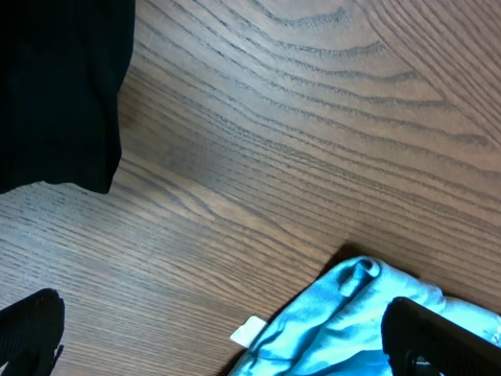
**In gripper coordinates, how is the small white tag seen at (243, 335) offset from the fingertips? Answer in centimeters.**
The gripper should go 1.4 centimeters to the right, 14.1 centimeters down and 11.0 centimeters forward.

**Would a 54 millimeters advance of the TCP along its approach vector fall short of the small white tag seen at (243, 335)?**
Yes

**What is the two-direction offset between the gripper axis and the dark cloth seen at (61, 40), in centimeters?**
Aligning the claw with the dark cloth seen at (61, 40) in gripper coordinates takes 4.9 centimeters to the left and 6.8 centimeters up.

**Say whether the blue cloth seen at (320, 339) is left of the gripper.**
No

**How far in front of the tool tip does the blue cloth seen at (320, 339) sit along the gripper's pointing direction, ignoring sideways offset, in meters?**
That'd be 0.106 meters.

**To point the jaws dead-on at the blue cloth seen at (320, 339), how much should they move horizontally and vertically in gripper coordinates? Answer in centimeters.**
The in-plane displacement from the gripper axis to the blue cloth seen at (320, 339) amounts to 7.2 centimeters to the right and 14.0 centimeters down.

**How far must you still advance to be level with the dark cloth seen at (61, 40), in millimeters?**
The dark cloth seen at (61, 40): 40 millimeters.

